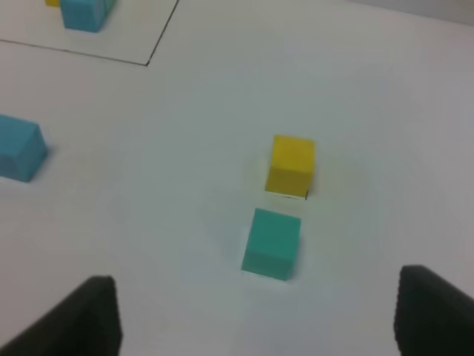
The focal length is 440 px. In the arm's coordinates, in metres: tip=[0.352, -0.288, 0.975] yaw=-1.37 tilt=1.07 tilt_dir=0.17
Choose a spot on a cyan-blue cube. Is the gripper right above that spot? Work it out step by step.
Cyan-blue cube: at (18, 147)
Where the gripper would land: below the image
Error right in the image ≈ -0.179 m
Error up in the image ≈ 0.214 m
Image right, in the arm's axes = (cos(yaw), sin(yaw)) = (cos(-1.37), sin(-1.37)) = (0.199, -0.980)
Image up, in the arm's axes = (-sin(yaw), cos(yaw)) = (0.980, 0.199)
Move = error right * image right + error up * image up = -0.179 * (0.199, -0.980) + 0.214 * (0.980, 0.199) = (0.174, 0.218) m
New position = tip + move = (0.352, -0.288) + (0.174, 0.218) = (0.526, -0.070) m
Length of the move = sqrt(0.174^2 + 0.218^2) = 0.279 m
Lined up (within 0.02 m)? 0.279 >= 0.02, so no
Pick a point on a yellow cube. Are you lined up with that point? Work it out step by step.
Yellow cube: at (291, 164)
Where the gripper would land: below the image
Error right in the image ≈ 0.058 m
Error up in the image ≈ 0.216 m
Image right, in the arm's axes = (cos(yaw), sin(yaw)) = (cos(-1.37), sin(-1.37)) = (0.199, -0.980)
Image up, in the arm's axes = (-sin(yaw), cos(yaw)) = (0.980, 0.199)
Move = error right * image right + error up * image up = 0.058 * (0.199, -0.980) + 0.216 * (0.980, 0.199) = (0.223, -0.014) m
New position = tip + move = (0.352, -0.288) + (0.223, -0.014) = (0.575, -0.302) m
Length of the move = sqrt(0.223^2 + (-0.014)^2) = 0.223 m
Lined up (within 0.02 m)? 0.223 >= 0.02, so no
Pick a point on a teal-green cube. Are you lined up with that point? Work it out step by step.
Teal-green cube: at (272, 242)
Where the gripper would land: below the image
Error right in the image ≈ 0.037 m
Error up in the image ≈ 0.134 m
Image right, in the arm's axes = (cos(yaw), sin(yaw)) = (cos(-1.37), sin(-1.37)) = (0.199, -0.980)
Image up, in the arm's axes = (-sin(yaw), cos(yaw)) = (0.980, 0.199)
Move = error right * image right + error up * image up = 0.037 * (0.199, -0.980) + 0.134 * (0.980, 0.199) = (0.139, -0.010) m
New position = tip + move = (0.352, -0.288) + (0.139, -0.010) = (0.491, -0.298) m
Length of the move = sqrt(0.139^2 + (-0.010)^2) = 0.139 m
Lined up (within 0.02 m)? 0.139 >= 0.02, so no
